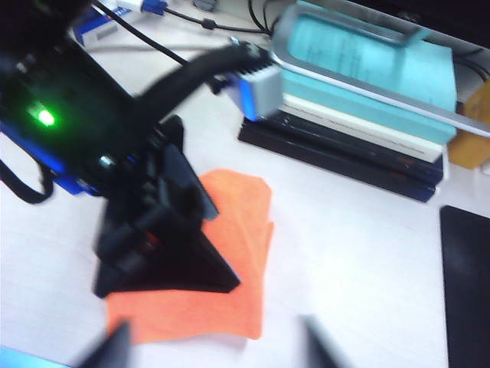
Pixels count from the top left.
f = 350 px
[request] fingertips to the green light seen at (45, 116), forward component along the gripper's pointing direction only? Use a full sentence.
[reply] The green light seen at (45, 116) lies ahead of the gripper tips, along the gripper axis, by 90 mm.
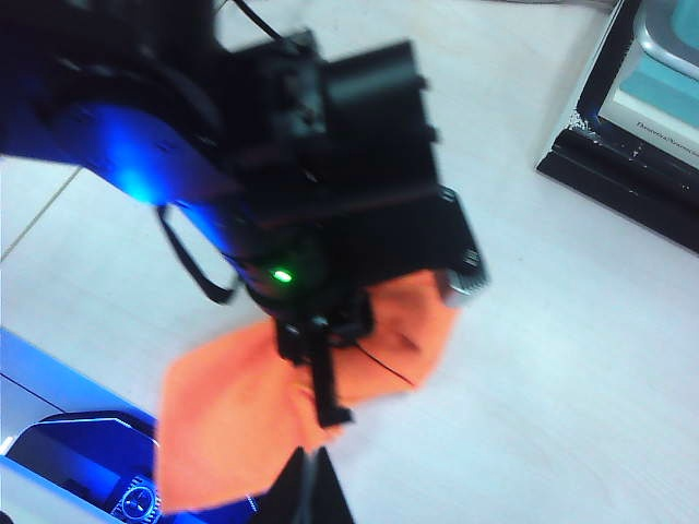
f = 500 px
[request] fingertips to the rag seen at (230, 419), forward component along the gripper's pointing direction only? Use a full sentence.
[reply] The rag seen at (230, 419) lies ahead of the gripper tips, along the gripper axis, by 172 mm.
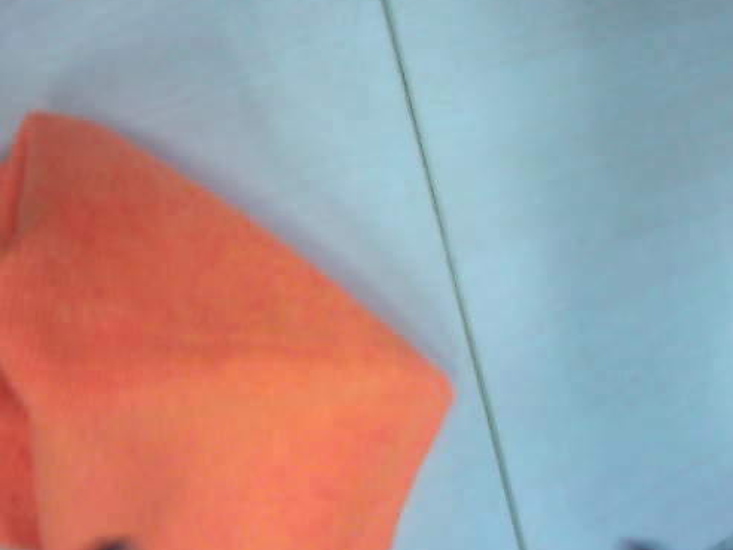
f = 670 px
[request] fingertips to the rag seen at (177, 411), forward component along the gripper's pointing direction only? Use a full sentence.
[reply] The rag seen at (177, 411) lies ahead of the gripper tips, along the gripper axis, by 116 mm.
